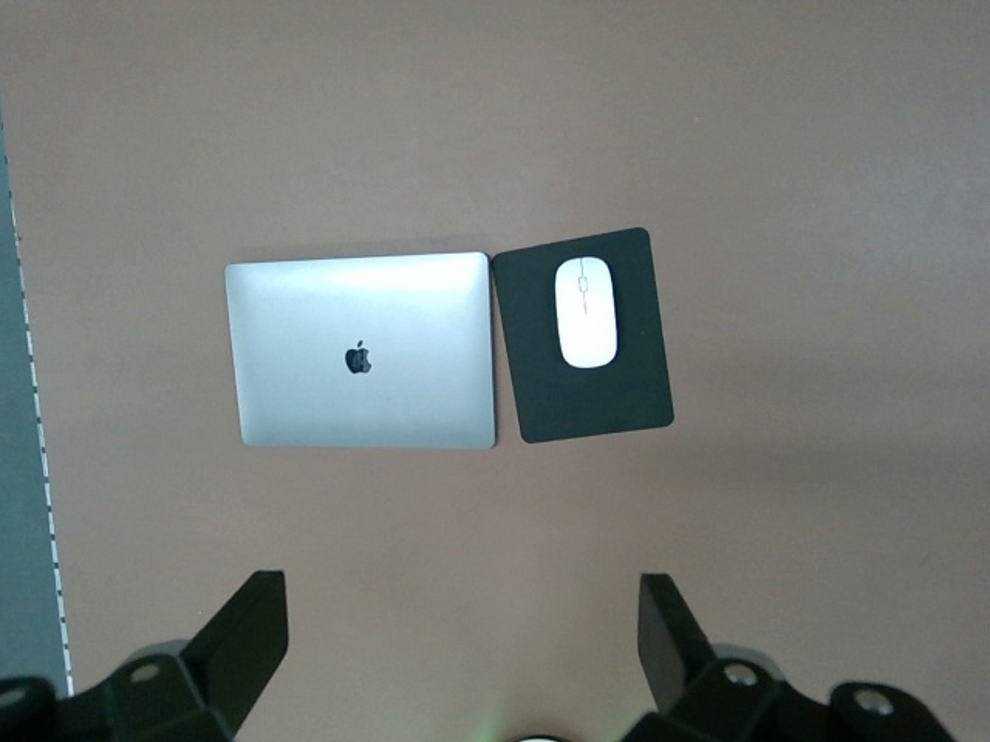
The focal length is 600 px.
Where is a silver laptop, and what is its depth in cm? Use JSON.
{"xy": [362, 351], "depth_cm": 66.2}
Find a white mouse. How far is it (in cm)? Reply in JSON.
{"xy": [585, 302], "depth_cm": 60.7}
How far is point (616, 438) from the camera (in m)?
0.643
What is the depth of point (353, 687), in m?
0.738
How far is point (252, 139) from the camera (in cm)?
65.5
